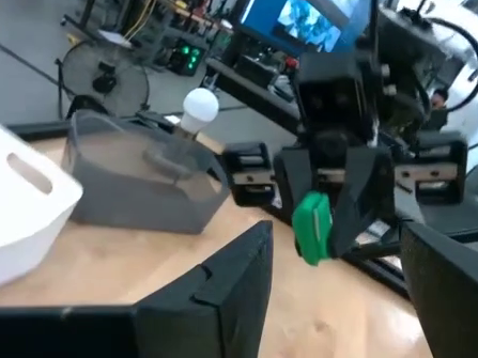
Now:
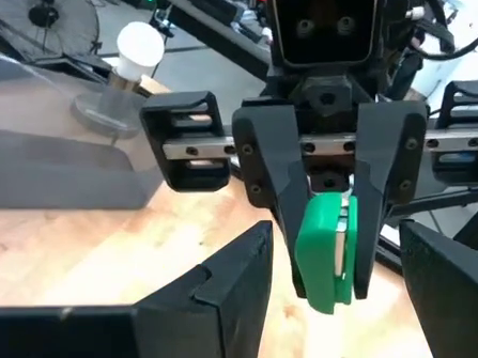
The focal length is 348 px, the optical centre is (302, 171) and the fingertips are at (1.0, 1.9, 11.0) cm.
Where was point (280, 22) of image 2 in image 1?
[302, 99]
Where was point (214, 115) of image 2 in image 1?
[265, 156]
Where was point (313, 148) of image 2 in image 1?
[325, 177]
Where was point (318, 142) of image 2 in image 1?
[328, 173]
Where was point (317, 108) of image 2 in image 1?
[325, 151]
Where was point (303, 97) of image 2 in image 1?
[316, 144]
